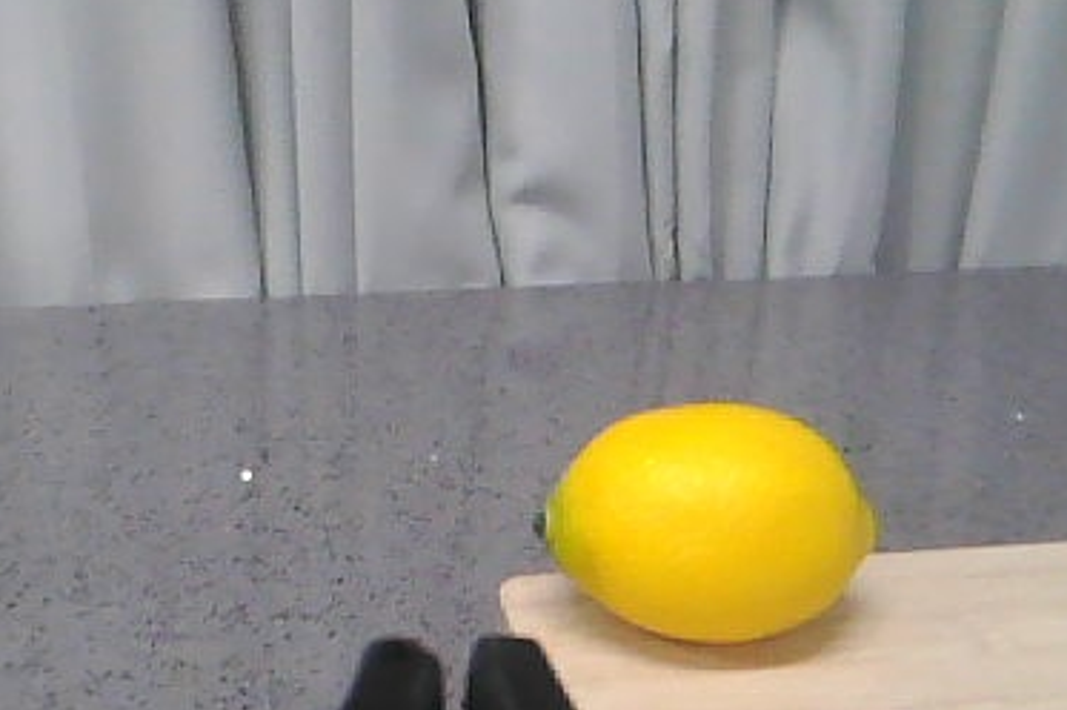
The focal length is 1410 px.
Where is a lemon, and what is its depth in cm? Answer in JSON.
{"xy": [713, 522], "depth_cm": 36.5}
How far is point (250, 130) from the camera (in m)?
0.699
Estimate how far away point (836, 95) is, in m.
0.730
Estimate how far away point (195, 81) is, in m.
0.674
